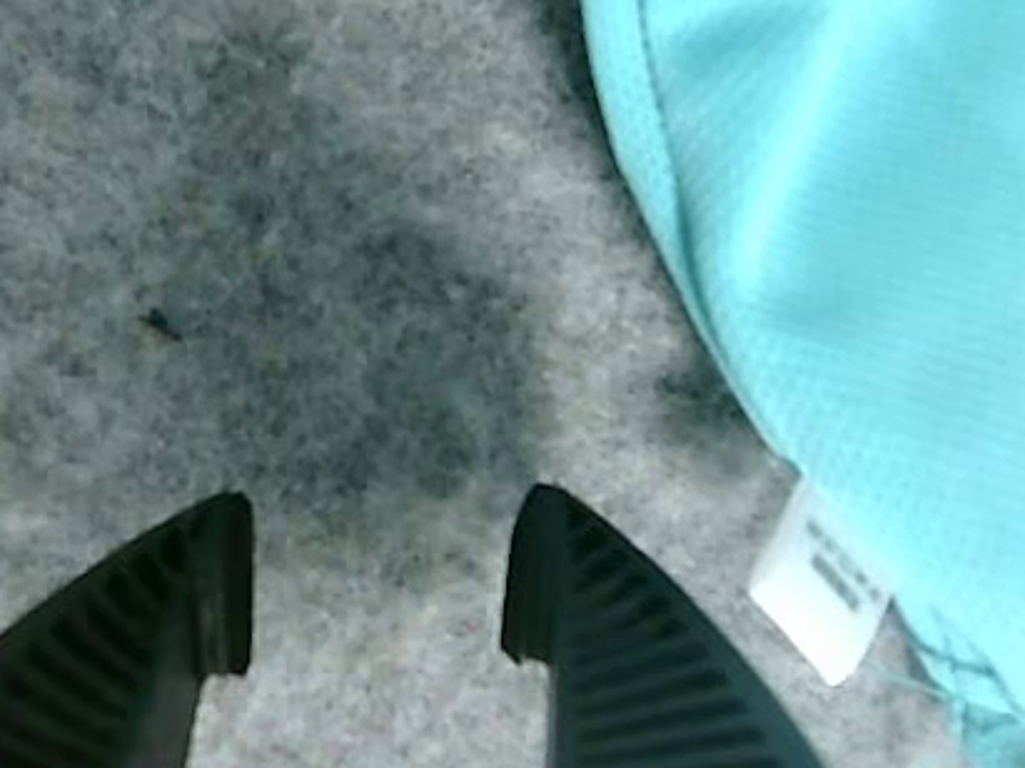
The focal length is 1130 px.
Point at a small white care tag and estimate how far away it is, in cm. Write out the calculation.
Location: (814, 579)
Opposite edges: (773, 535), (869, 643)
Size in the image = sqrt((869 - 773)^2 + (643 - 535)^2) = 144 px
Actual size ≈ 1.7 cm
Distance = focal length * actual size / size in the image = 1130 * 1.7 / 144 = 13.3 cm
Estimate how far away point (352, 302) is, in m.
0.136
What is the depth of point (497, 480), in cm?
13.6
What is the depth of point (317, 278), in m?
0.135
